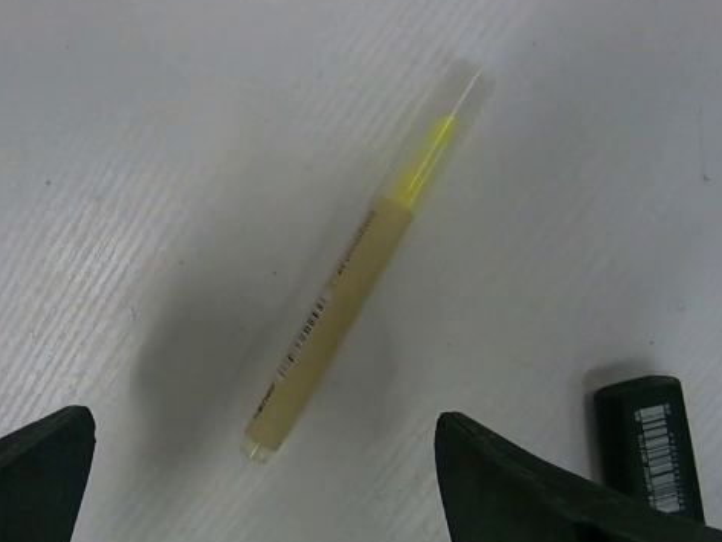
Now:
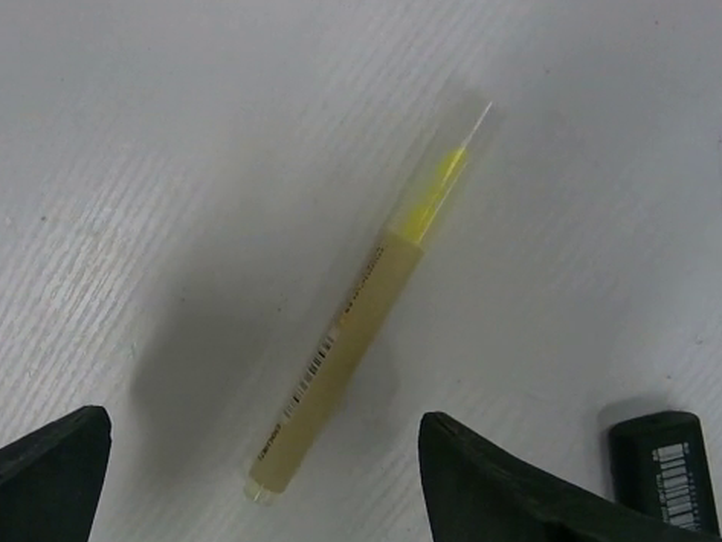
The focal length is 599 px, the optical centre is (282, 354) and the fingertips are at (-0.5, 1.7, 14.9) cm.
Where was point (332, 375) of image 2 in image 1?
[325, 335]
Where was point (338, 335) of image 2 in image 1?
[331, 296]
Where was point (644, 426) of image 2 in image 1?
[627, 388]
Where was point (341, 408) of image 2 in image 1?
[335, 367]
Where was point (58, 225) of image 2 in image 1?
[62, 189]
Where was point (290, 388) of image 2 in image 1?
[285, 347]
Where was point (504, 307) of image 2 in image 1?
[492, 272]
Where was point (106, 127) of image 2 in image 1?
[109, 96]
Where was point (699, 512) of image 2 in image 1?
[680, 472]
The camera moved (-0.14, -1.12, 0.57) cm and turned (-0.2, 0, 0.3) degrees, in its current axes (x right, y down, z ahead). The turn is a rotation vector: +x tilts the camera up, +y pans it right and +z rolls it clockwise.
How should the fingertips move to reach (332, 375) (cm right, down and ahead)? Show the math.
In image 1: (325, 335)
Lens distortion: small
Without the rotation = (325, 335) rotated by (0.2, 0, -0.3) degrees = (325, 333)
Disparity in y = 333 - 375 = -42 px
Pixels from centre = 333 - 354 = -21 px
Depth = (focal length · move down - pixels from centre · move ahead) / disparity = (599 · (-1.12) - (-21) · 0.57) / (-42) = (-670.88 - (-11.97)) / (-42) = -658.91 / (-42) = 15.7 cm
Right of the camera = (x - centre x) · depth / focal length = (332 - 282) · 15.7 / 599 = 1.3 cm
Down from the camera = (y - centre y) · depth / focal length = (375 - 354) · 15.7 / 599 = 0.6 cm
From the fingertips = (right, down, depth) - fingertips = (1.3, 0.6, 15.7) - (-0.5, 1.7, 14.9) = (1.8, -1.1, 0.8) cm
Would closing now pinch that exact spot? maybe
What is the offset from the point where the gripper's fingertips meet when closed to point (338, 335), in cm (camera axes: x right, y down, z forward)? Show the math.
In image 1: (331, 296)
Lens distortion: small
Without the rotation = (331, 296) rotated by (0.2, 0, -0.3) degrees = (331, 294)
Disparity in y = 294 - 335 = -41 px
Pixels from centre = 294 - 354 = -60 px
Depth = (focal length · move down - pixels from centre · move ahead) / disparity = (599 · (-1.12) - (-60) · 0.57) / (-41) = (-670.88 - (-34.2)) / (-41) = -636.68 / (-41) = 15.5 cm
Right of the camera = (x - centre x) · depth / focal length = (338 - 282) · 15.5 / 599 = 1.4 cm
Down from the camera = (y - centre y) · depth / focal length = (335 - 354) · 15.5 / 599 = -0.5 cm
From the fingertips = (right, down, depth) - fingertips = (1.4, -0.5, 15.5) - (-0.5, 1.7, 14.9) = (1.9, -2.2, 0.6) cm
Would closing now pinch that exact spot? no
